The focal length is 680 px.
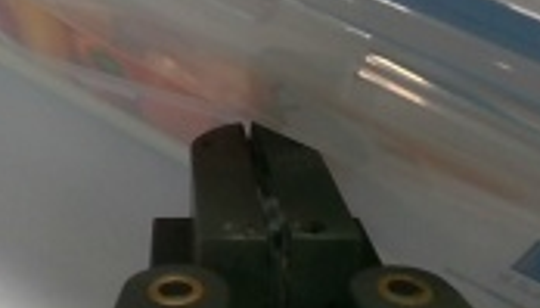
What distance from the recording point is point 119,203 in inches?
5.86

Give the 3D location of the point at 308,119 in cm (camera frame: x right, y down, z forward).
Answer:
(0.5, -0.5, 9.9)

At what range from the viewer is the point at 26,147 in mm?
153

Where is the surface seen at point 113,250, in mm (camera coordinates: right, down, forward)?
(-34, 21, 143)

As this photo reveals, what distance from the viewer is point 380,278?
0.075 meters

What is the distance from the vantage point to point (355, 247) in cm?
7.9

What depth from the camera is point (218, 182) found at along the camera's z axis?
0.296 feet

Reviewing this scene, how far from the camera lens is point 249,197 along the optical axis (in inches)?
3.42

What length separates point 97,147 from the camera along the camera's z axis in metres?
0.155

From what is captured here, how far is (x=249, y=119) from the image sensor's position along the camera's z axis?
0.365ft

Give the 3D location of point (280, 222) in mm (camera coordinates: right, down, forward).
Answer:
(1, 8, 83)

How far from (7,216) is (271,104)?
0.247 feet

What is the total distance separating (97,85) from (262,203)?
3.07 inches

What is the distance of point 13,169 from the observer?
0.151 metres
